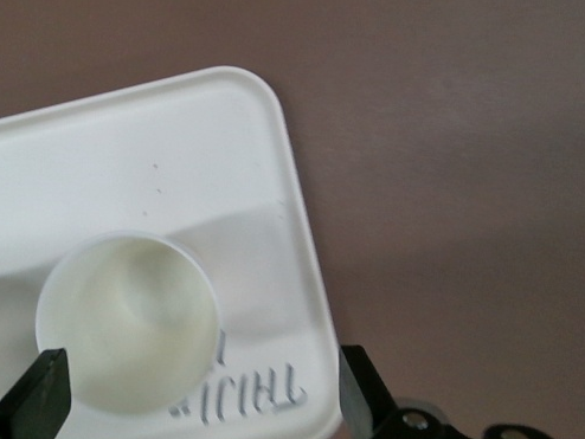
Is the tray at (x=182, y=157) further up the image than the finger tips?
yes
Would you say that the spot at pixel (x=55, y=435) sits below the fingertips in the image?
yes
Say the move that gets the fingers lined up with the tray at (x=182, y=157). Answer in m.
0.019 metres left, 0.065 metres up
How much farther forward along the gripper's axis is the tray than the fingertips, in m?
0.117 metres
